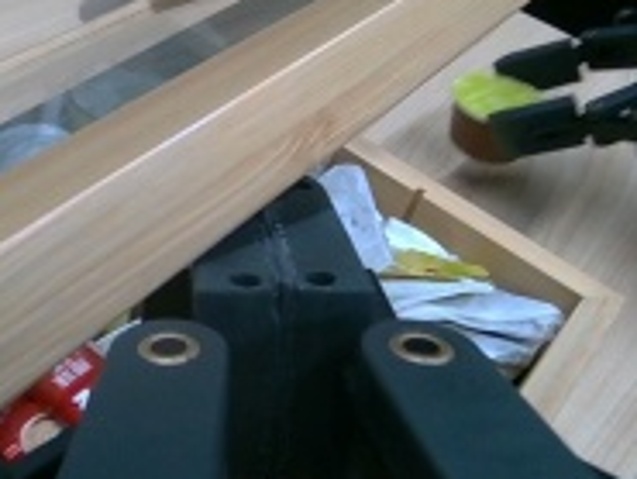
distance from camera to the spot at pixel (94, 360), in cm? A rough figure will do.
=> I'd say 21 cm.
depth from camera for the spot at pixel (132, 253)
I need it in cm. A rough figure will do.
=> Maybe 8 cm.
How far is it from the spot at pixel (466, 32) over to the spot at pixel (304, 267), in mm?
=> About 70 mm, straight-line.
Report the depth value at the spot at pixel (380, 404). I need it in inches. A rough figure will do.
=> 3 in, roughly.
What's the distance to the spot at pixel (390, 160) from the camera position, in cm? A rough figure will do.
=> Looks like 31 cm.
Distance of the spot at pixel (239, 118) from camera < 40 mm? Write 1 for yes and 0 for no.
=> 0
